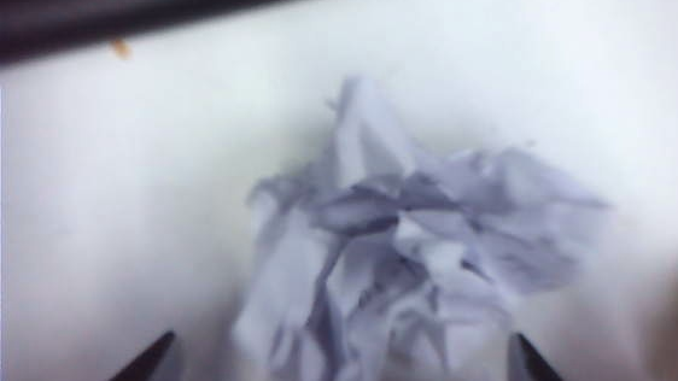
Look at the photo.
> is the gripper right of the bluish paper ball at <410, 270>
no
> How far in front of the tool tip does the bluish paper ball at <410, 270> sit along the gripper's axis, ignoring sideways offset? Roughly is fine.
approx. 22 millimeters
